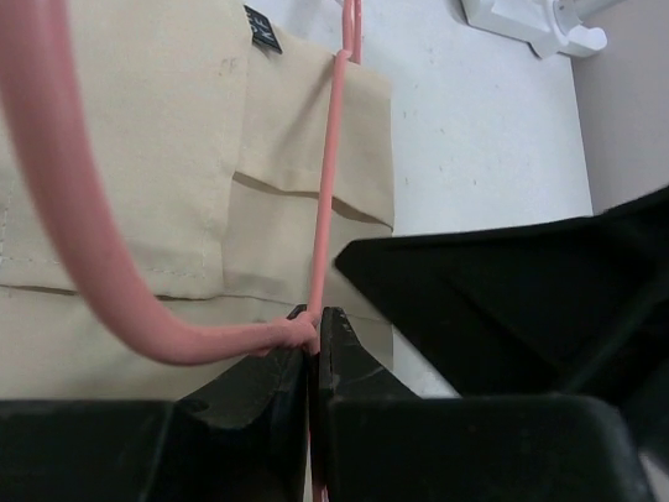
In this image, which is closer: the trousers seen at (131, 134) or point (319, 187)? the trousers seen at (131, 134)
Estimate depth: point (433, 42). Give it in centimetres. 34 centimetres
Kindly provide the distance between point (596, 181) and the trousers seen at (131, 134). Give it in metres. 0.60 metres
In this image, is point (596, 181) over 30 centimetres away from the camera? yes
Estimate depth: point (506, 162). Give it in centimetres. 40 centimetres
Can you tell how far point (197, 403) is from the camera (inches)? 3 inches
